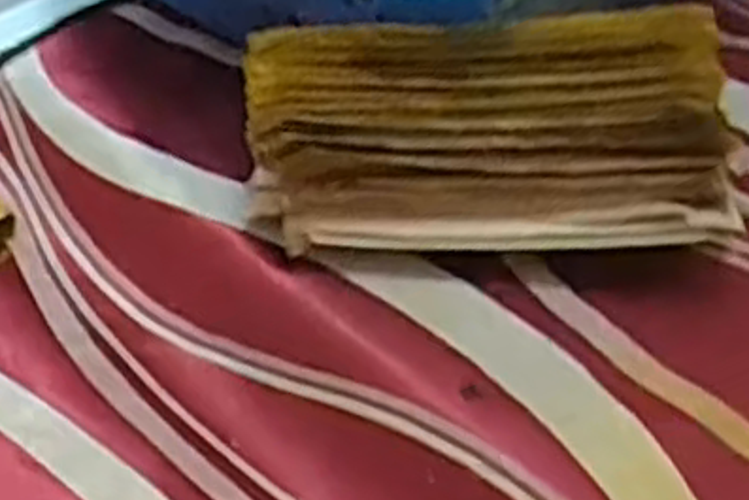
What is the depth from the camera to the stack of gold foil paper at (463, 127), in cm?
41.0
